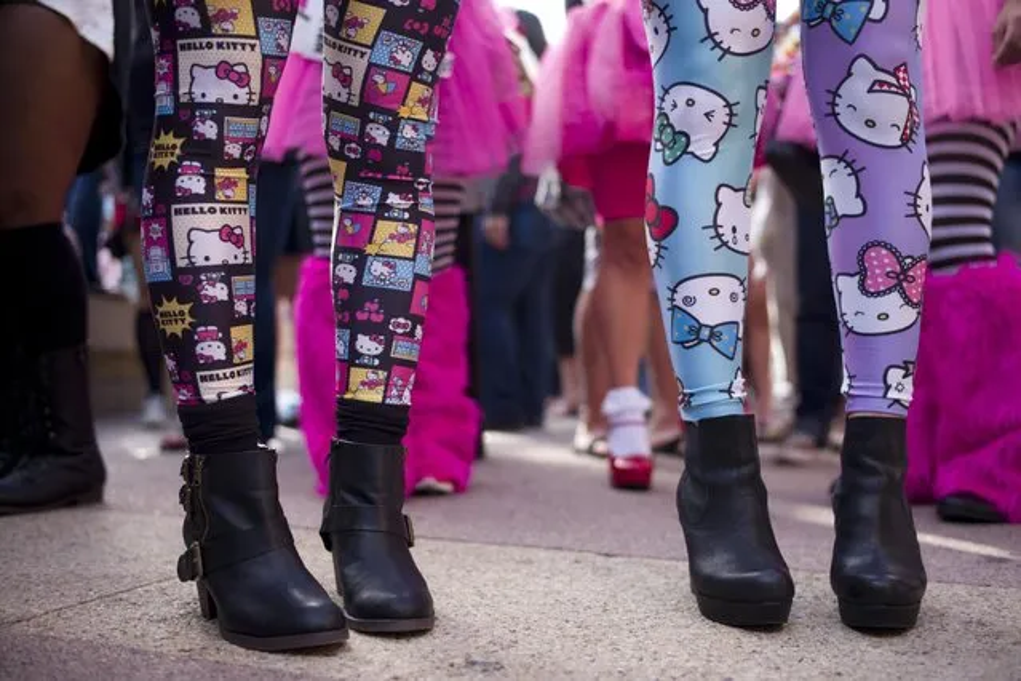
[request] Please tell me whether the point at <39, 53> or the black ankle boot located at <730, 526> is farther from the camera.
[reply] The more distant is the point at <39, 53>.
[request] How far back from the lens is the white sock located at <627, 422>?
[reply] Approximately 2.57 meters.
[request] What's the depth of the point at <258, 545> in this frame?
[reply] About 1.64 meters.
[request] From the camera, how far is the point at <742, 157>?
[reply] Its depth is about 1.75 meters.
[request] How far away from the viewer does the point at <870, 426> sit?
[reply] 1.72 meters.
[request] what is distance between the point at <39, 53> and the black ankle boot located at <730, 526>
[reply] Somewhere around 1.12 meters.
